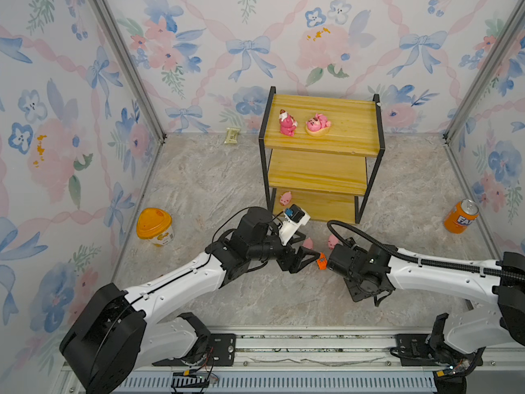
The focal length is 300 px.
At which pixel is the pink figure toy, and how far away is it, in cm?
(288, 125), 71.7 cm
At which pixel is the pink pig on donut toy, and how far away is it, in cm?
(316, 126), 72.9 cm
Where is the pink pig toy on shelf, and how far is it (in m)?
(284, 198), 1.000 m
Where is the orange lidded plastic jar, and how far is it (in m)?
(154, 224), 0.853 m
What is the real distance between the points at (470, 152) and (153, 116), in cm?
121.2
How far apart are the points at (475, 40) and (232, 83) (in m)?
0.80
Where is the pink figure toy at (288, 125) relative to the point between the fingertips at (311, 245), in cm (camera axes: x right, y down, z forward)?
-6.1, -30.4, -6.7
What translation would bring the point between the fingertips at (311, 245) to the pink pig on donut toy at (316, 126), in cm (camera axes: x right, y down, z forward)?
0.8, -30.2, -5.5
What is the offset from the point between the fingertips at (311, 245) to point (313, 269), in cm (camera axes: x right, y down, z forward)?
1.4, 9.7, 10.6
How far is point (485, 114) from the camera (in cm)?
105.5
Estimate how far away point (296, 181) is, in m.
0.87
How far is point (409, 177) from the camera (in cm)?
109.7
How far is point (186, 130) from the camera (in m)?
1.25
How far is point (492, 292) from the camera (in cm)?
44.5
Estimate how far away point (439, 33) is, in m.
0.93
